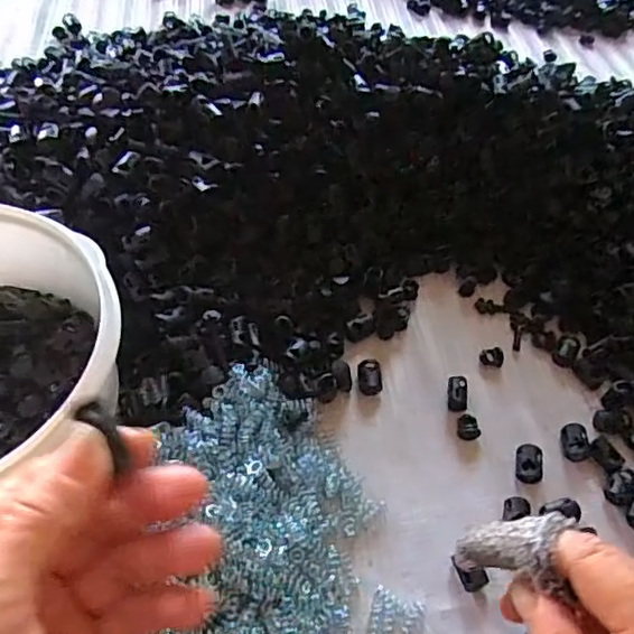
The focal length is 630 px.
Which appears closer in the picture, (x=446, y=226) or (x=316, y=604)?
(x=316, y=604)

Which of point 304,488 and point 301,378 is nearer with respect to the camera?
point 304,488

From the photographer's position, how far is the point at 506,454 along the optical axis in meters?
0.360

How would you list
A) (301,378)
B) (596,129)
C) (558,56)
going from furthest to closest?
1. (558,56)
2. (596,129)
3. (301,378)

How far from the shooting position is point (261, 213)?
39.3 cm

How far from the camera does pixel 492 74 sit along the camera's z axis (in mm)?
446

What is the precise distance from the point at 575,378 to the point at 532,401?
3.6cm

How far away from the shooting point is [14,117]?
414 mm

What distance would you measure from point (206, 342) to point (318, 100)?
0.185 metres

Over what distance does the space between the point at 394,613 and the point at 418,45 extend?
373 millimetres

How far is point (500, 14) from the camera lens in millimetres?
657

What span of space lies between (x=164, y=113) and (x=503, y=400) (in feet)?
0.891

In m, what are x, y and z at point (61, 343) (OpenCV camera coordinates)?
(-0.128, 0.013, 0.315)

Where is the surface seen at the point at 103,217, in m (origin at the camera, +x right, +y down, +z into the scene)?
(-0.125, -0.058, 0.367)

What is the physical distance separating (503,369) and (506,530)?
5.99 inches

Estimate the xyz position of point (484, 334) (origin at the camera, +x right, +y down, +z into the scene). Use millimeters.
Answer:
(109, 11, 409)

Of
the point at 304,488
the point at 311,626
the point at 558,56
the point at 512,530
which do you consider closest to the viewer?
the point at 512,530

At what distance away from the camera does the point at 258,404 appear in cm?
34.2

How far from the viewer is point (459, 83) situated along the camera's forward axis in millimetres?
444

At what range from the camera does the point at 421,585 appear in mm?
314

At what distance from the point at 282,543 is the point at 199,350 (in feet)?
0.363

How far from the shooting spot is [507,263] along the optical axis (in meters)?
0.437

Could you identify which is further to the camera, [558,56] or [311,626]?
[558,56]
